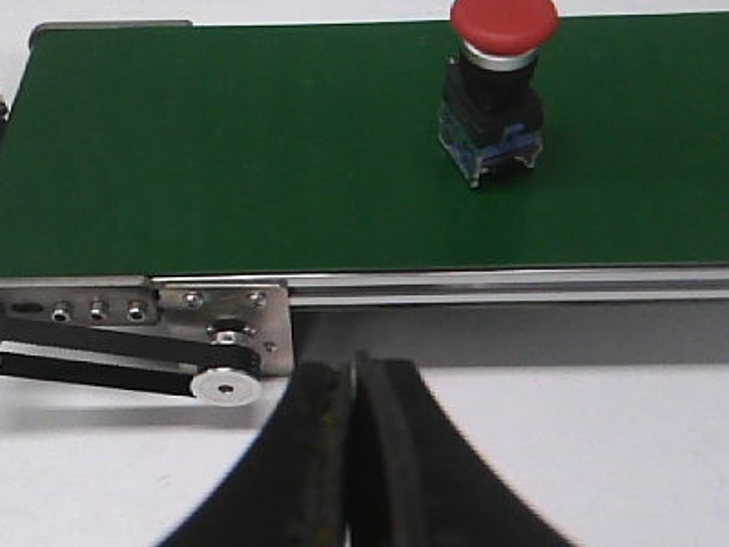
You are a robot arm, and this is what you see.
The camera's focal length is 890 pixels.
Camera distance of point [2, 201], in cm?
36 cm
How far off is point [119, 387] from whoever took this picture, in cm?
36 cm
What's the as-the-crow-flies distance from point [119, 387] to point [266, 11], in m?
0.28 m
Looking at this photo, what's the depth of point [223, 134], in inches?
15 in
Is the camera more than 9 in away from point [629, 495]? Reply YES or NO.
YES
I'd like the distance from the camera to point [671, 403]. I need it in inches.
15 in
